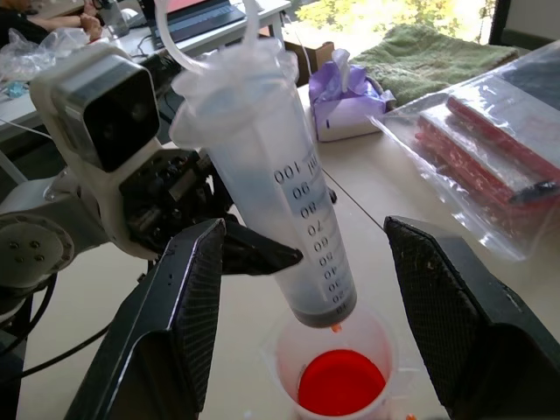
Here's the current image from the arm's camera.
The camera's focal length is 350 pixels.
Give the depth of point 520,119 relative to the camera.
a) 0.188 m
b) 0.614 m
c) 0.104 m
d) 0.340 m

d

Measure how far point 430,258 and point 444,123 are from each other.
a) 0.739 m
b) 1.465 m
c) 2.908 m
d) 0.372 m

d

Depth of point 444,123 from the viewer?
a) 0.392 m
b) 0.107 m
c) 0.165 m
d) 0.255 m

a

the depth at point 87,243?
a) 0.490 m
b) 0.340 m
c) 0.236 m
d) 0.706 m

c

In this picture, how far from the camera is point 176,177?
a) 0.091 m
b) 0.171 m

b

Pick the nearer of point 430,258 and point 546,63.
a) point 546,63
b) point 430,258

b

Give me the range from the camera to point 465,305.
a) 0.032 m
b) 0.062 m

b

